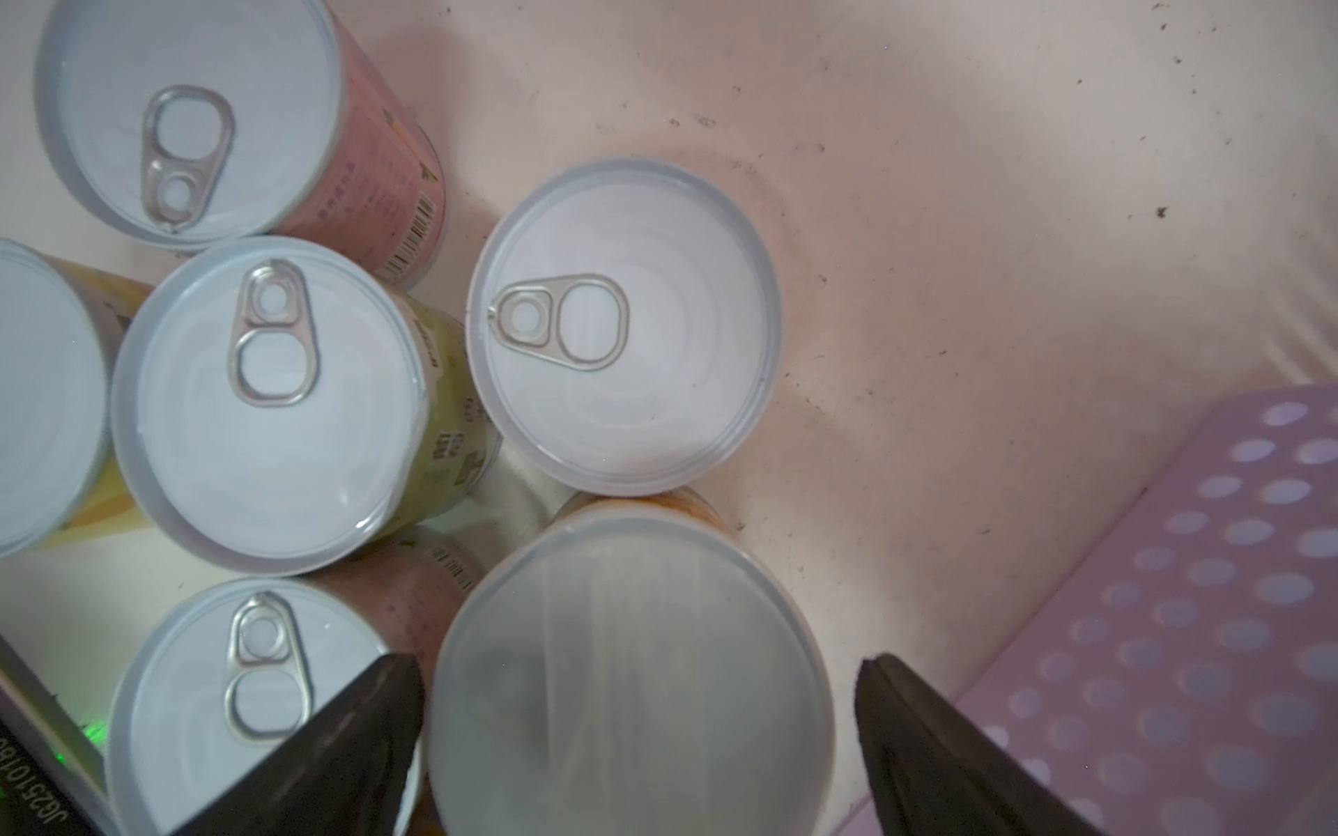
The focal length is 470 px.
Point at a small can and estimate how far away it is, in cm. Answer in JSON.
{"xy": [304, 430], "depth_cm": 11.2}
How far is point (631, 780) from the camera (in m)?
0.087
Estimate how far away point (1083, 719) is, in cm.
13.1
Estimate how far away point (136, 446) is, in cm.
11.2
